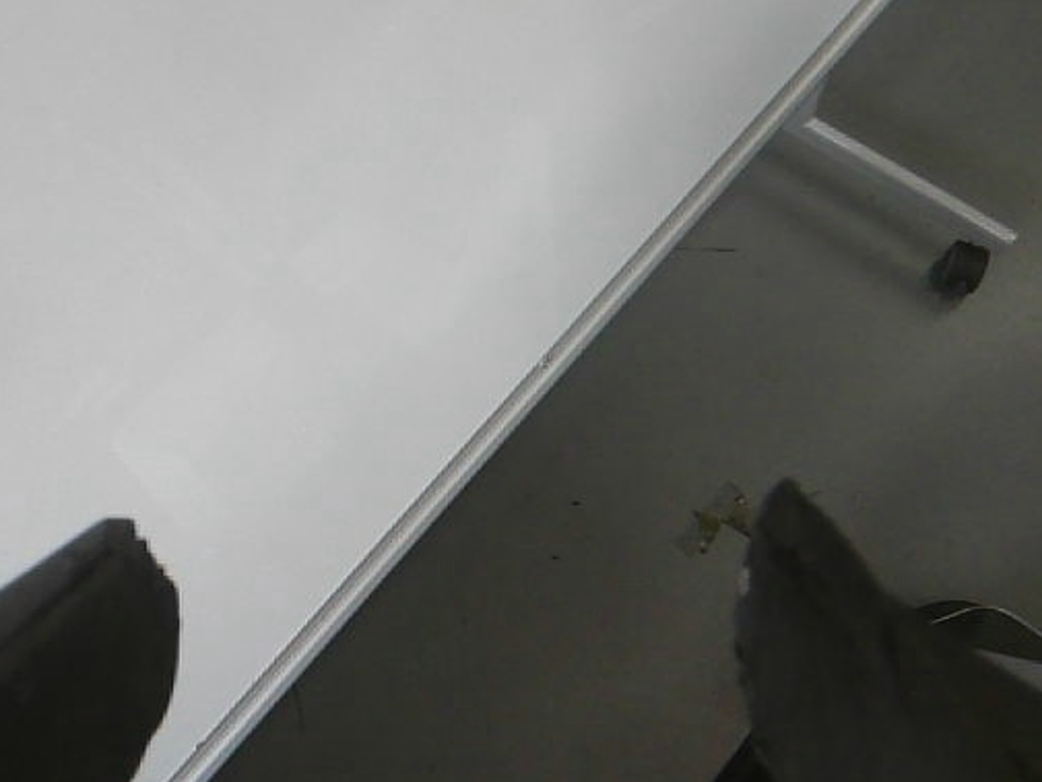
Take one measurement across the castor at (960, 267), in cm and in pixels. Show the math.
Actual size ~ 7.3 cm
Edges: (941, 295), (978, 243)
Size in pixels = sqrt((978 - 941)**2 + (295 - 243)**2) = 64 px
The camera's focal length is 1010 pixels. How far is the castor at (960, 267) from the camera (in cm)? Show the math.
Distance = focal length * actual size / size in pixels = 1010 * 7.3 / 64 = 115.2 cm
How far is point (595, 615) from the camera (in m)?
1.129
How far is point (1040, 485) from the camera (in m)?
1.142
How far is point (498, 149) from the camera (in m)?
0.455
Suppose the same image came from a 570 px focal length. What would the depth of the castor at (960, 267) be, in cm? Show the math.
Distance = focal length * actual size / size in pixels = 570 * 7.3 / 64 = 65.0 cm
